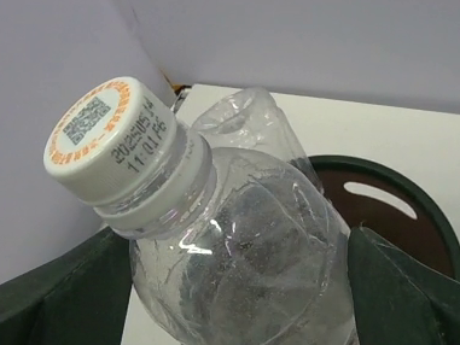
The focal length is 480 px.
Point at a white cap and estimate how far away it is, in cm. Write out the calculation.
Position in the image: (111, 141)
Endpoints: (66, 187), (156, 97)
Size in pixels = √((156 − 66)² + (187 − 97)²) = 127 px
Real size ≈ 2.9 cm
Depth = focal length × real size / size in pixels = 480 × 2.9 / 127 = 11.0 cm
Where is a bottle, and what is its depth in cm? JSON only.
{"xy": [239, 244], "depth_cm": 12.6}
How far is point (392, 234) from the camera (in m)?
0.37
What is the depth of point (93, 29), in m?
0.74
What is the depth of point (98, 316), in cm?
11.2
